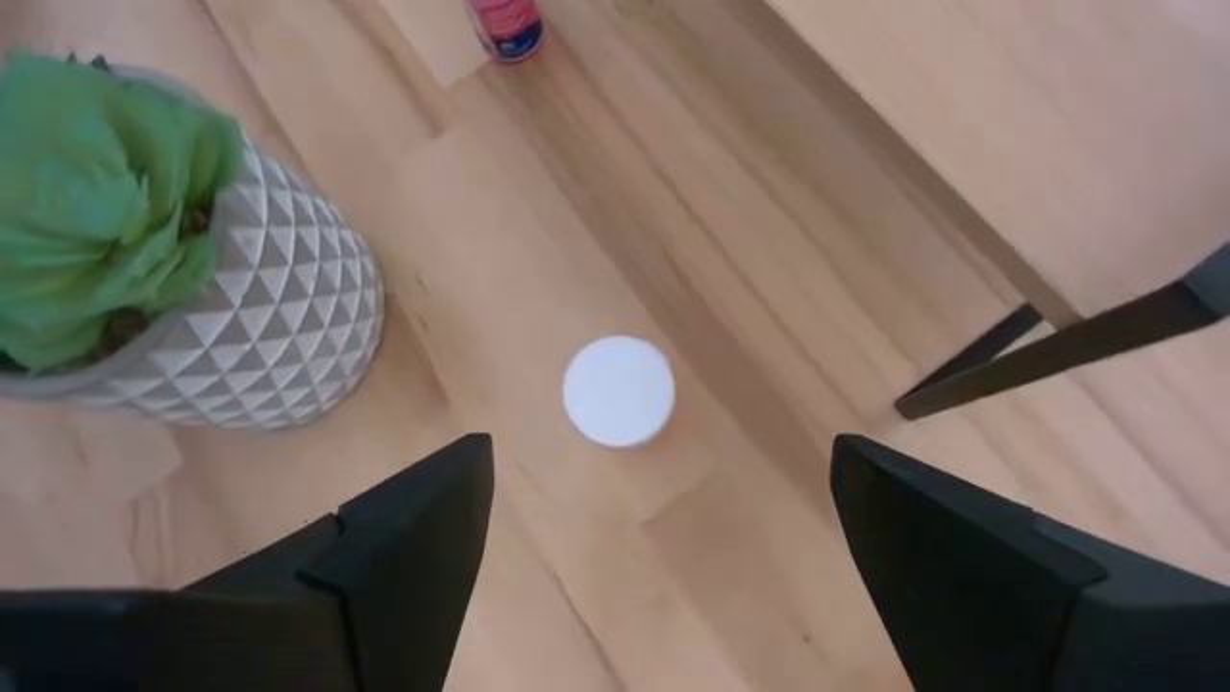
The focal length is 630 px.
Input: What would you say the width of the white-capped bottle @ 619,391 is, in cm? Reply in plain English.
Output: A gripper closing on the white-capped bottle @ 619,391 needs an opening of about 4.5cm.
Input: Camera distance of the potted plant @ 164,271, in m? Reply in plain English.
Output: The estimated depth of the potted plant @ 164,271 from the camera is 0.192m.
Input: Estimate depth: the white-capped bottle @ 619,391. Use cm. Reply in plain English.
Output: The range from the camera to the white-capped bottle @ 619,391 is 25.0cm.
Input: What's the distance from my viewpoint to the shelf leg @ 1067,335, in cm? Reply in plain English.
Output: The estimated depth of the shelf leg @ 1067,335 from the camera is 16.4cm.
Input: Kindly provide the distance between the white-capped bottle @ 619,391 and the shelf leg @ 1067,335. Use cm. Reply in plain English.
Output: Measured in 3D, the distance from the white-capped bottle @ 619,391 to the shelf leg @ 1067,335 is 14.7cm.
